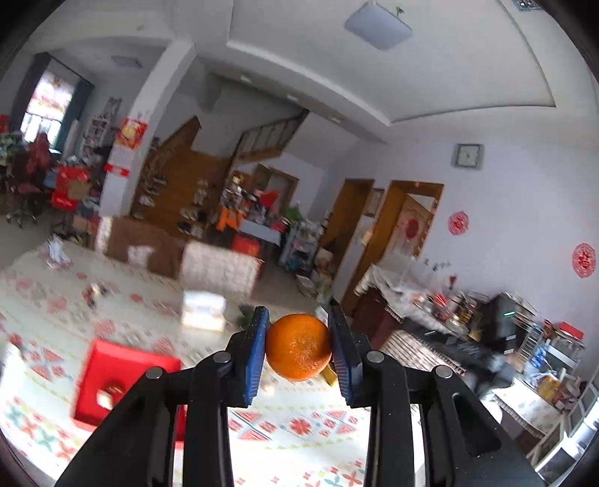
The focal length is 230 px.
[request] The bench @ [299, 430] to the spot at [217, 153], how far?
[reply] The direct distance between the bench @ [299, 430] and the spot at [217, 153] works out to 17 ft.
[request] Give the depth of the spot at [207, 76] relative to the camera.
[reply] The camera depth at the spot at [207, 76] is 10 ft.
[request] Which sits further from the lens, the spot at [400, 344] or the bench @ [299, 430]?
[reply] Between the bench @ [299, 430] and the spot at [400, 344], the object deeper in the scene is the spot at [400, 344].
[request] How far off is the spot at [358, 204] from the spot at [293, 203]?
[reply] The distance from the spot at [293, 203] to the spot at [358, 204] is 6 ft.
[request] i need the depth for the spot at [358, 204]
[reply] The camera depth at the spot at [358, 204] is 13 ft.
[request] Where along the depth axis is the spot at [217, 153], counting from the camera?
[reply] The depth of the spot at [217, 153] is 15 ft.
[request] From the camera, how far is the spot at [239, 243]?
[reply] The range from the camera to the spot at [239, 243] is 8 ft.
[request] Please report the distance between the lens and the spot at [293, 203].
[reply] In camera coordinates, the spot at [293, 203] has a depth of 18 ft.
